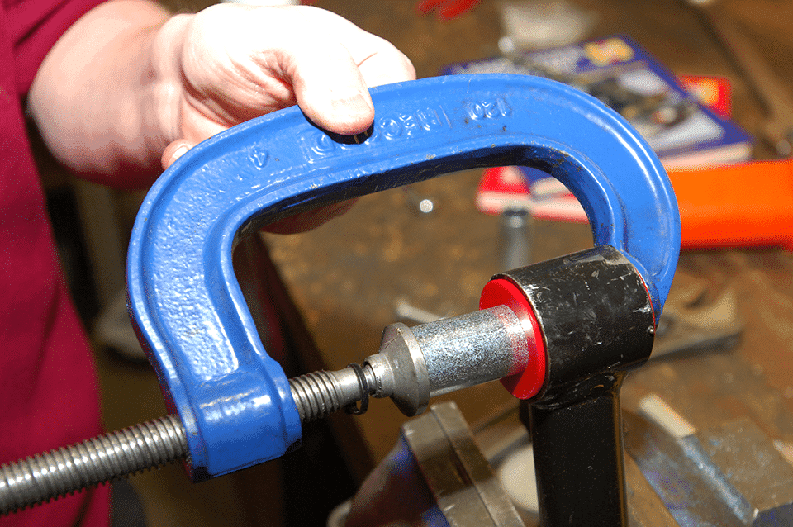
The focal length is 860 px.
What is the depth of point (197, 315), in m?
0.268
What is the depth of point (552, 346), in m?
0.256
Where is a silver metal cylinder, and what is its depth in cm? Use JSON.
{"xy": [472, 348], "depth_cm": 25.7}
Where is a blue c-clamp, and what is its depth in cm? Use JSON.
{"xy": [338, 170], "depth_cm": 29.4}
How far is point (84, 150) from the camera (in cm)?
43.0
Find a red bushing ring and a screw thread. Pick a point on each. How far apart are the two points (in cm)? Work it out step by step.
Red bushing ring: pixel (533, 336), depth: about 25.9 cm
Screw thread: pixel (315, 396), depth: about 25.6 cm
Difference across the image: about 6.8 cm
Depth difference = 25.9 - 25.6 = 0.3 cm
Total distance = sqrt(difference across the image^2 + depth difference^2) = sqrt(6.8^2 + 0.3^2) = 6.8 cm
